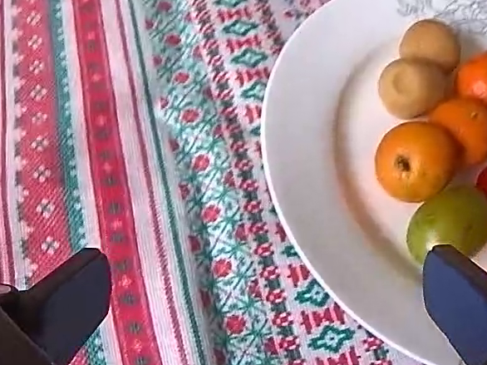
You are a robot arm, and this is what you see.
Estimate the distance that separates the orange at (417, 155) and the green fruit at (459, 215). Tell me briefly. The orange at (417, 155) and the green fruit at (459, 215) sit about 0.028 metres from each other.
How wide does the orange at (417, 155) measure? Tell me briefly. To fit around the orange at (417, 155), the fingers should spread 0.033 metres.
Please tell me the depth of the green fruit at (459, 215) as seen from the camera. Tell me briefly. Looking through the camera, the green fruit at (459, 215) is about 0.218 metres away.
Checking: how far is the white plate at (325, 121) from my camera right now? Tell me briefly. Looking through the camera, the white plate at (325, 121) is about 0.259 metres away.
